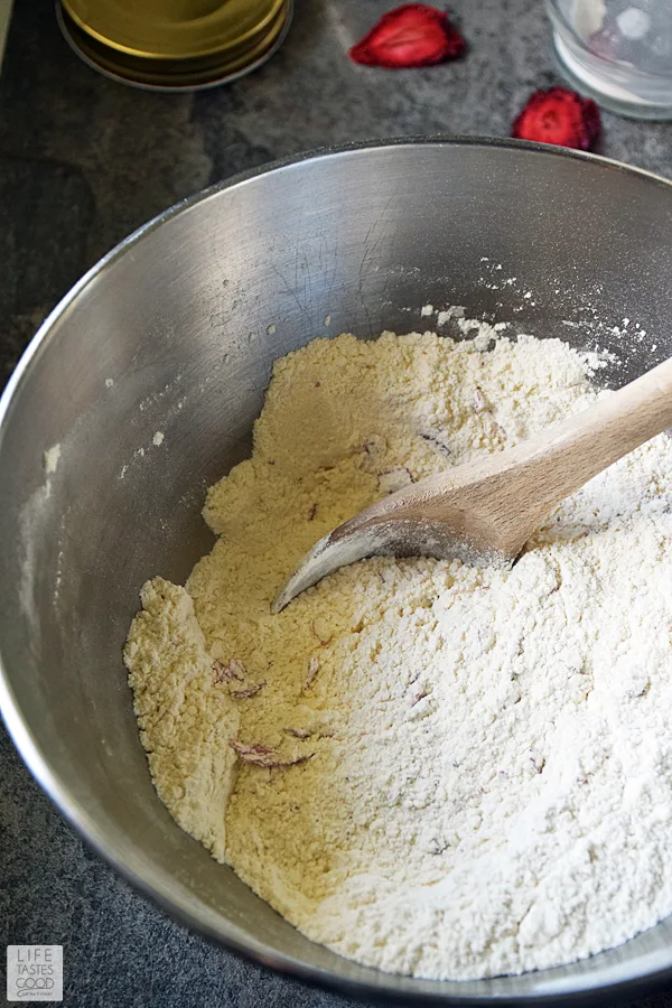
the red strawberry piece located at (x=559, y=119) length (centimeters): 2.8
the red strawberry piece located at (x=559, y=119) depth (centimeters): 46.0
